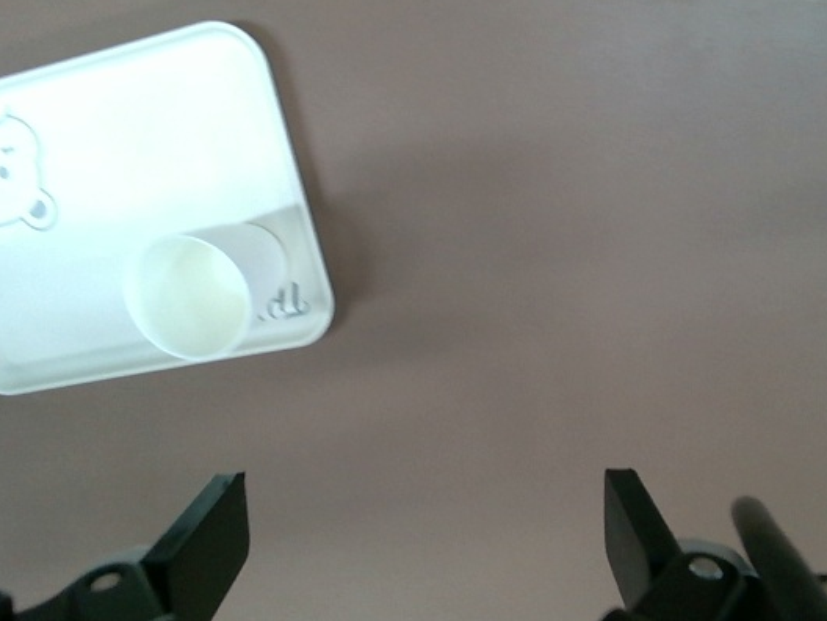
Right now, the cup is 29.2 cm from the gripper tips.
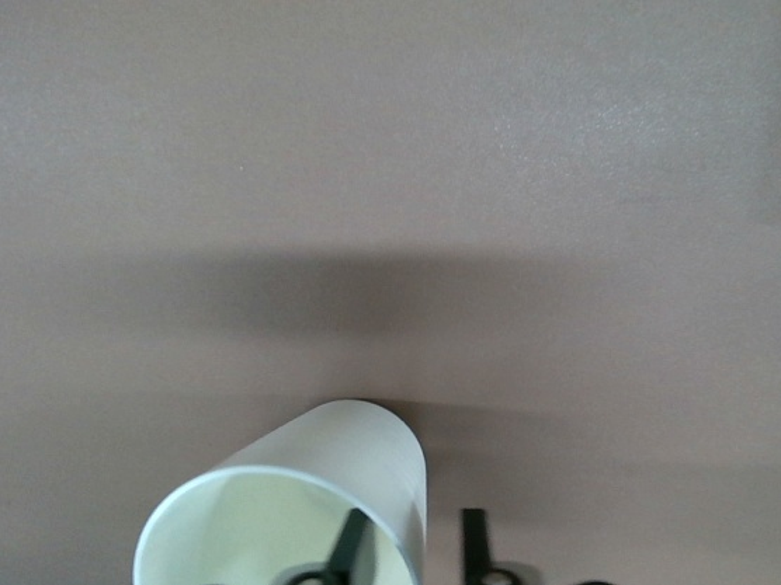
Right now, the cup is 6.3 cm from the gripper tips.
